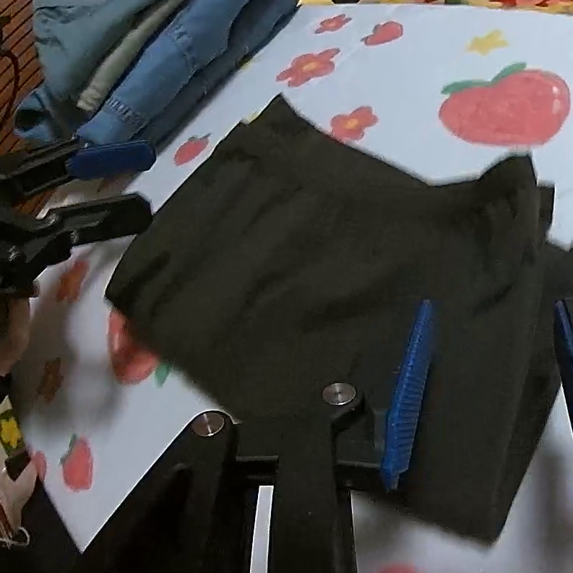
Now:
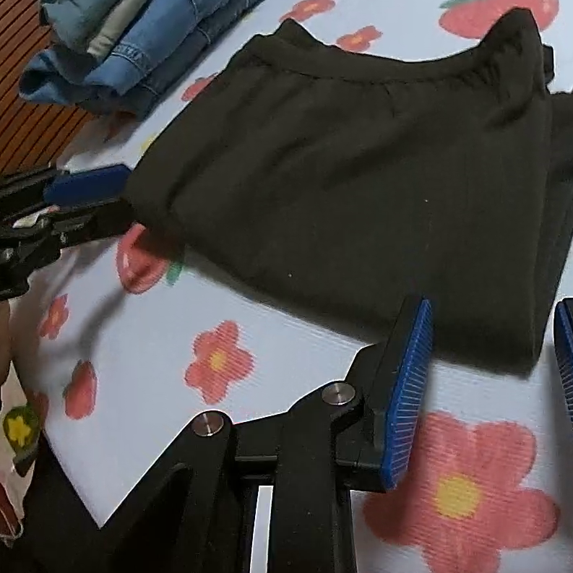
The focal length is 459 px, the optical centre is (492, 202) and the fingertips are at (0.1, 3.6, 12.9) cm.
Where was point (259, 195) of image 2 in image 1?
[237, 324]
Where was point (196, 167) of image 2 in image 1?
[178, 276]
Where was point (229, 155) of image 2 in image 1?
[210, 269]
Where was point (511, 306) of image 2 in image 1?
[476, 504]
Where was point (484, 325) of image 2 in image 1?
[452, 513]
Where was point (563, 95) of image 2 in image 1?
[558, 255]
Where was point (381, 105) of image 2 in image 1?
[366, 238]
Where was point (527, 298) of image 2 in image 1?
[491, 503]
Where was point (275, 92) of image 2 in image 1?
[260, 196]
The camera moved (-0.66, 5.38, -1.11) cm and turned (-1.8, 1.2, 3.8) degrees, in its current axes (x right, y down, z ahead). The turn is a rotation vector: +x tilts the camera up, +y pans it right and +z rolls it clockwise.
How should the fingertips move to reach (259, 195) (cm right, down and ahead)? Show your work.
In image 1: (237, 324)
Lens distortion: too large to triangulate
Depth by eye ≈ 17.8 cm
Right of the camera ≈ -10.0 cm
Down from the camera ≈ -0.3 cm
Offset = (right, down, depth) − fingertips = (-10.0, -0.3, 17.8) − (0.1, 3.6, 12.9) = (-10.1, -3.9, 4.9) cm
Between the fingers? no
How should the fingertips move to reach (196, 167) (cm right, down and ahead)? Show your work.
In image 1: (178, 276)
Lens distortion: too large to triangulate
Depth by eye ≈ 18.7 cm
Right of the camera ≈ -14.3 cm
Down from the camera ≈ -1.7 cm
Offset = (right, down, depth) − fingertips = (-14.3, -1.7, 18.7) − (0.1, 3.6, 12.9) = (-14.4, -5.3, 5.8) cm
Between the fingers? no
